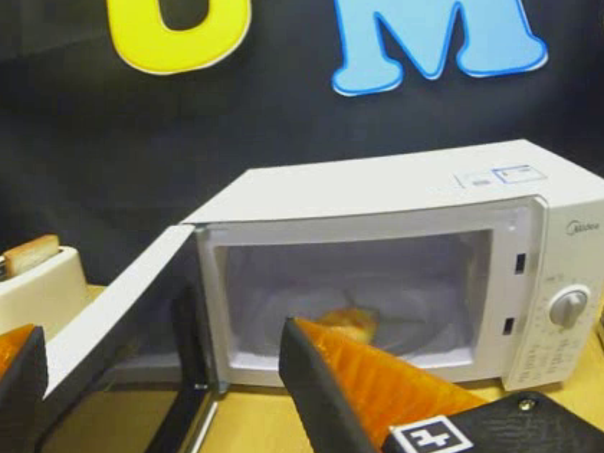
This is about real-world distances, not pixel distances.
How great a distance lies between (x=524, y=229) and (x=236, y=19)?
585mm

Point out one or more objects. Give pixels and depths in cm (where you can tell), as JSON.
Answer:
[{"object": "food", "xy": [348, 321], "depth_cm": 49.9}, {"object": "toaster", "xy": [13, 292], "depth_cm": 50.0}, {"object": "open microwave door", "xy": [121, 414]}, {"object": "white microwave", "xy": [422, 256], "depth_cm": 64.1}]

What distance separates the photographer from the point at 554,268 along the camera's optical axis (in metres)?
0.360

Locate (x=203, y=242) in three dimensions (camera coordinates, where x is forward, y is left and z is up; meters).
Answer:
(0.419, 0.087, -0.017)

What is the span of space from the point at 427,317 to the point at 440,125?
1.089ft

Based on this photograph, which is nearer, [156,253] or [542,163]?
[156,253]

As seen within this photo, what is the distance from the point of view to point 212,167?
0.790m

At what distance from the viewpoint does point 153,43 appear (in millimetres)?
733

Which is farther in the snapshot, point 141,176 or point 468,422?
point 141,176

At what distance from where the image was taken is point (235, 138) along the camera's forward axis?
768 millimetres

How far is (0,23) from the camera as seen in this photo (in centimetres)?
74.1

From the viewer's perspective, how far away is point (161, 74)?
2.455 feet

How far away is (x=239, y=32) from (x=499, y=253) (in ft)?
1.865

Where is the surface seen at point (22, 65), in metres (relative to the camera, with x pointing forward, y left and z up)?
(0.767, 0.551, 0.364)

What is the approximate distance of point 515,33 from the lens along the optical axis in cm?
61.1

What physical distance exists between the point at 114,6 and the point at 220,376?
73.2 centimetres

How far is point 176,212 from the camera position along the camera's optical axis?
0.827 m

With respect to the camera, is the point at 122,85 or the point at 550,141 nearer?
the point at 550,141
